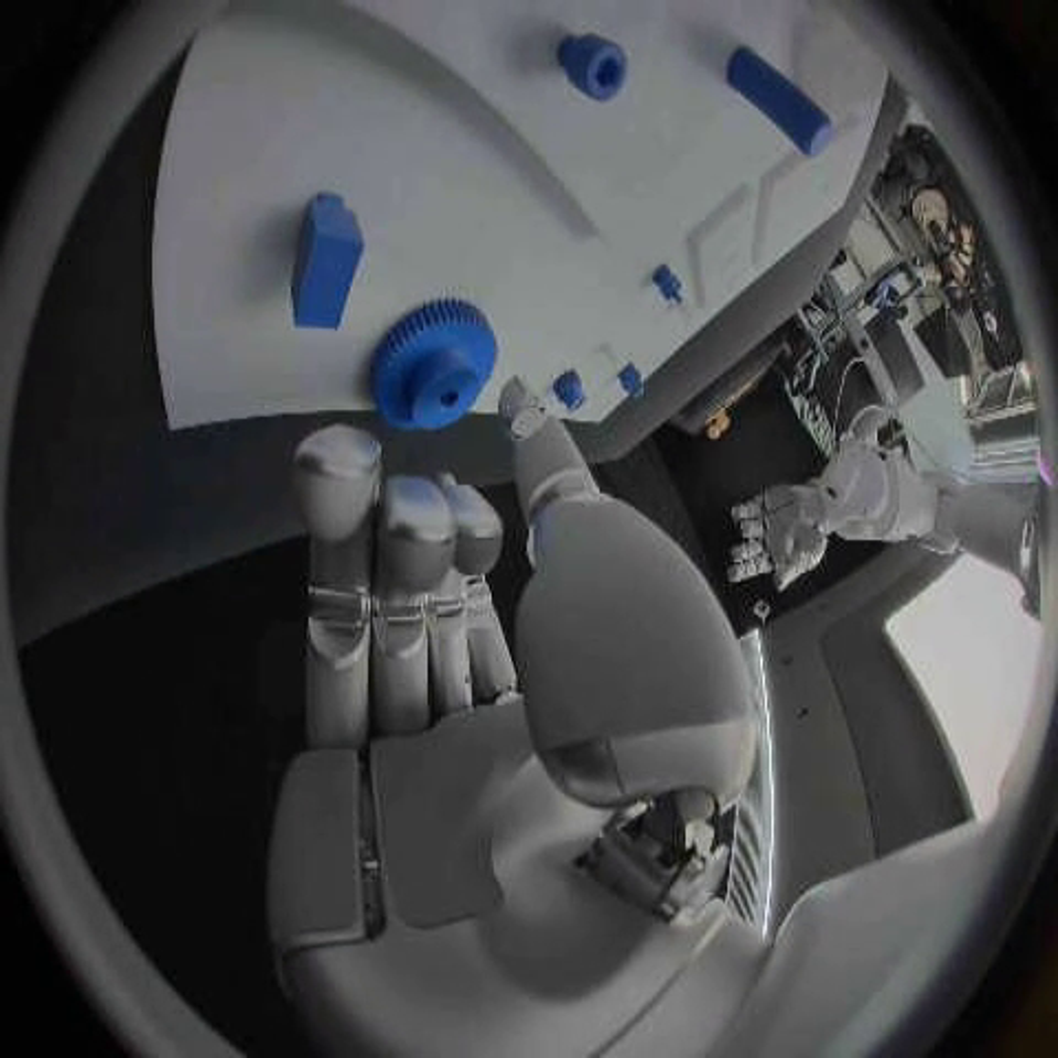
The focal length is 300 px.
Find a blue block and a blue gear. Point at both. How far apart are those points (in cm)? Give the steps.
Blue block: pixel (329, 243), depth ≈ 4.4 cm
Blue gear: pixel (430, 364), depth ≈ 11.0 cm
Difference across the image ≈ 0.6 cm
Depth difference = 11.0 − 4.4 = 6.6 cm
Distance = √(difference across the image² + depth difference²) = √(0.6² + 6.6²) = 6.6 cm
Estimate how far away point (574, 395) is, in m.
0.21
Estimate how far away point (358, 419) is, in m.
0.14
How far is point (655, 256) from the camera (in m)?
0.14
